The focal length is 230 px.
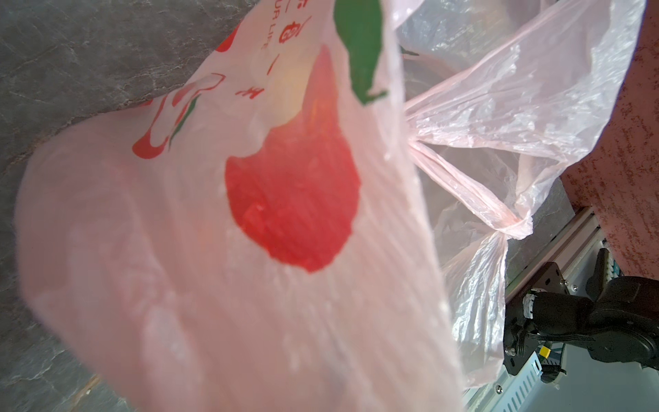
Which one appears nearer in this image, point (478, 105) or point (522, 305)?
point (478, 105)

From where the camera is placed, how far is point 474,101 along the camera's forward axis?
10.2 centimetres

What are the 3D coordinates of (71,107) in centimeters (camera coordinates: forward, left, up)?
(19.8, 21.9, 7.7)

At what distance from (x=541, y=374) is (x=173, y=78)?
623 millimetres

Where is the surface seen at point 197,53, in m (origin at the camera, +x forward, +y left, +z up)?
(0.245, 0.137, 0.149)

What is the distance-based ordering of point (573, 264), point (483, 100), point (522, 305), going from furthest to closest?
1. point (573, 264)
2. point (522, 305)
3. point (483, 100)

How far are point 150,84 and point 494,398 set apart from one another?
0.543m

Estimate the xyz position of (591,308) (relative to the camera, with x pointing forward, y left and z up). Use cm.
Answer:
(28.9, -33.0, -12.2)

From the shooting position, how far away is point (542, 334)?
32.7cm

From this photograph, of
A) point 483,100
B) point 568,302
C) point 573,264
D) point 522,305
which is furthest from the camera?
point 573,264

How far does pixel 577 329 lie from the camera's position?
0.943 feet

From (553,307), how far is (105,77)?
1.892 ft

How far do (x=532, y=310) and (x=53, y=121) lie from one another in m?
0.589

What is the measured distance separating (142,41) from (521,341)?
58.5 centimetres

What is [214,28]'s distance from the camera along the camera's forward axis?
256 mm

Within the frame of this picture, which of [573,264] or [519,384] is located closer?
[519,384]

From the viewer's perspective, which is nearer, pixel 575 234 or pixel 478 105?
pixel 478 105

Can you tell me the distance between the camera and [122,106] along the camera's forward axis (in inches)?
8.33

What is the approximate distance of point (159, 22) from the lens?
0.773 feet

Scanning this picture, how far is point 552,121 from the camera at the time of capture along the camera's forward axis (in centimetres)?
10.9

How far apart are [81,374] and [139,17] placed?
0.978 feet

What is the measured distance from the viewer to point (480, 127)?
0.106 metres

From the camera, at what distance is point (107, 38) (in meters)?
0.216
